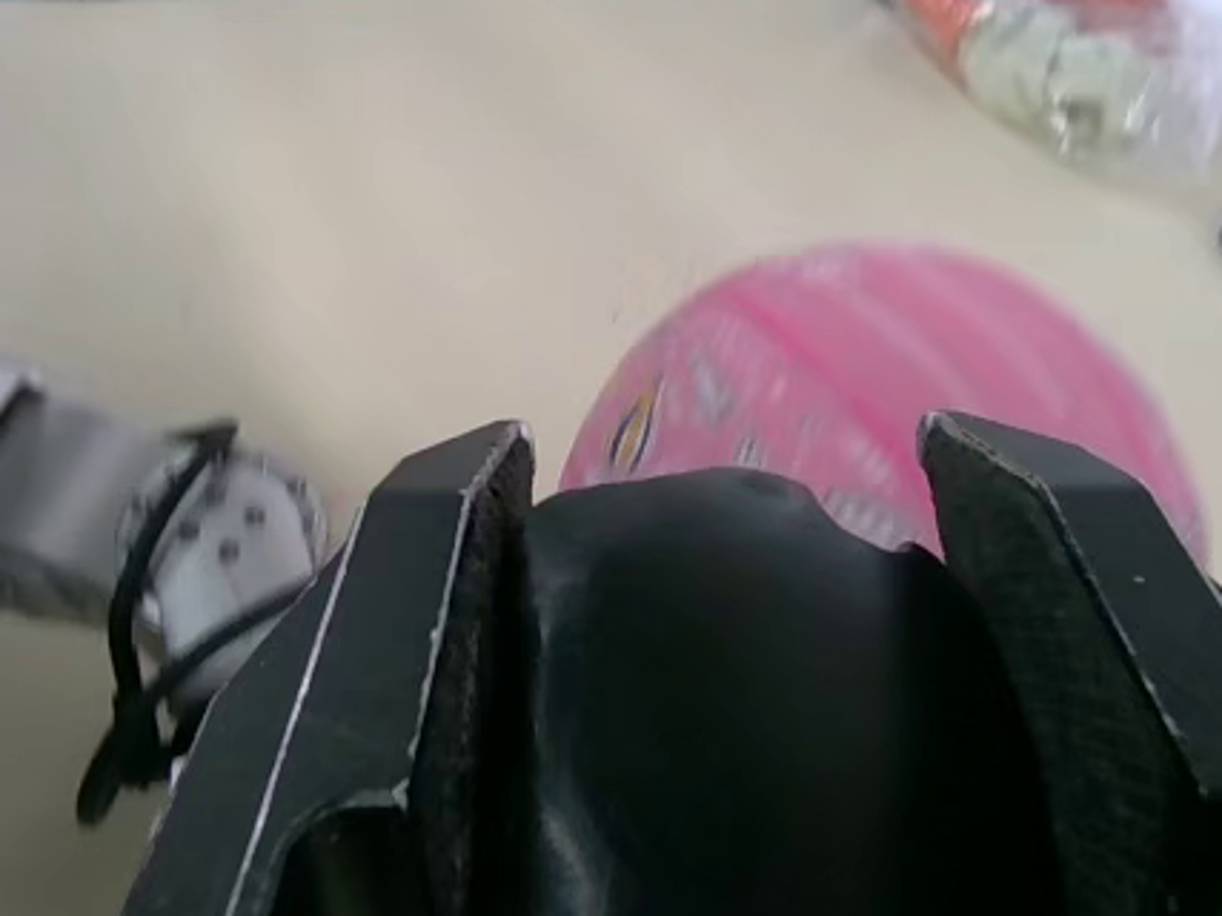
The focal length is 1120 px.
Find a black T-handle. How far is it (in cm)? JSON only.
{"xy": [739, 751], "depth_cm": 6.9}
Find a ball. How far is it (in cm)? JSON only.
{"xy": [891, 376], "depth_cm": 26.2}
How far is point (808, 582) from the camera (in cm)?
7.9
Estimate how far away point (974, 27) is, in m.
0.717
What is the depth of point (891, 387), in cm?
26.0
